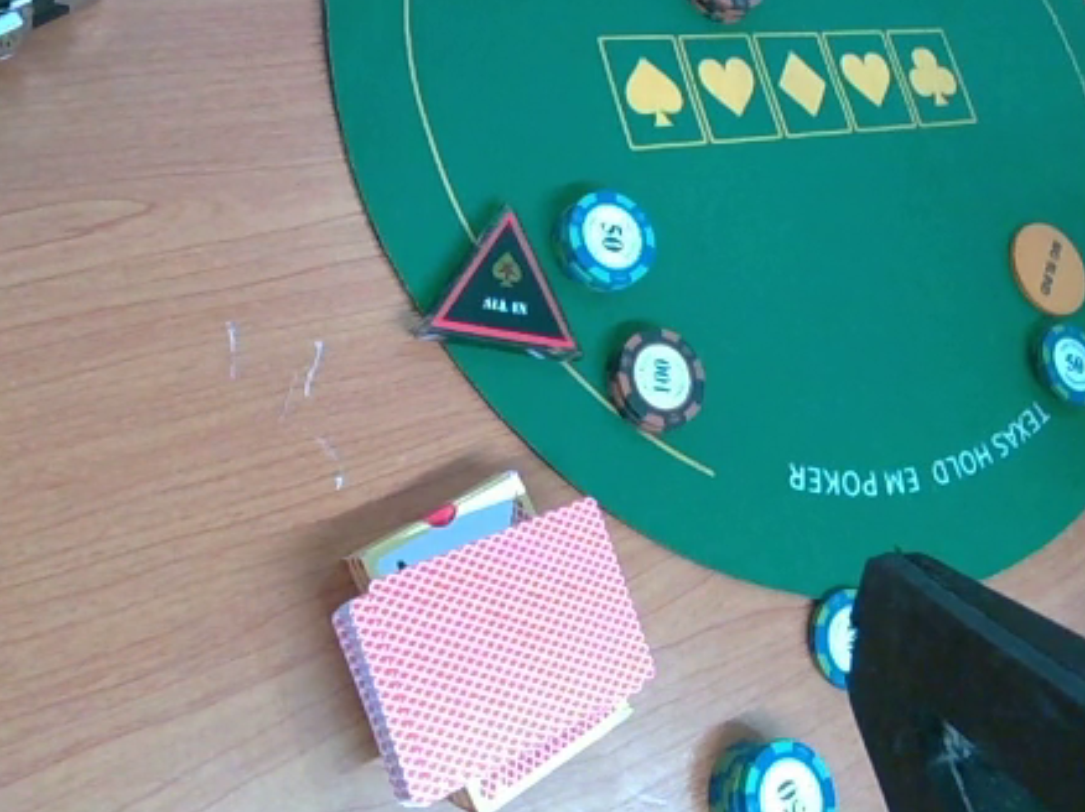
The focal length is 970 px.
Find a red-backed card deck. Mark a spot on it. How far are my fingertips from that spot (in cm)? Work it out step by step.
Where the fingertips would meet: at (406, 616), depth ≈ 9.5 cm
Red-backed card deck: at (496, 647), depth ≈ 30.8 cm
Forward = object depth − fingertip depth = 30.8 − 9.5 = 21.3 cm
Right of the fingertips ≈ 3.0 cm
Down from the fingertips ≈ 8.7 cm
Total distance = √(forward² + right² + down²) = √(21.3² + 3.0² + 8.7²) = 23.2 cm
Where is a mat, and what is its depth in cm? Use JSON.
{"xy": [806, 313], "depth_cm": 43.3}
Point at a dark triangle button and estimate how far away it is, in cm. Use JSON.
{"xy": [506, 290], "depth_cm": 37.2}
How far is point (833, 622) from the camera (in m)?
0.388
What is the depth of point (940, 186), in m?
0.486
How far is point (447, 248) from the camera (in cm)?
38.1
